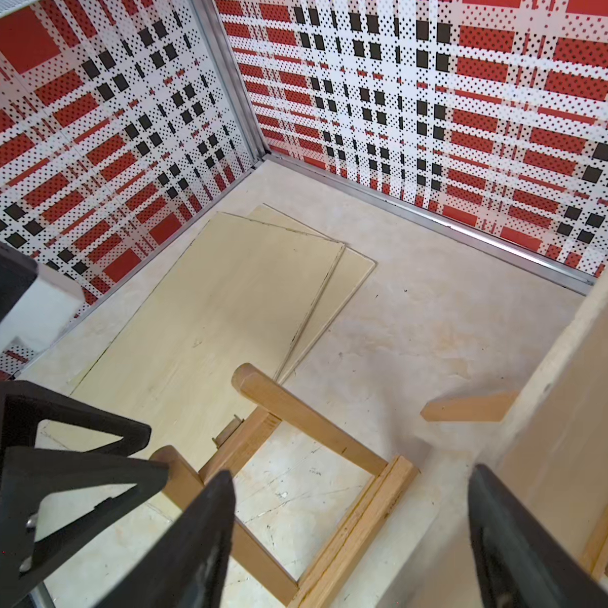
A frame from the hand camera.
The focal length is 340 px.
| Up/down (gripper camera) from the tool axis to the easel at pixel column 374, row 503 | down |
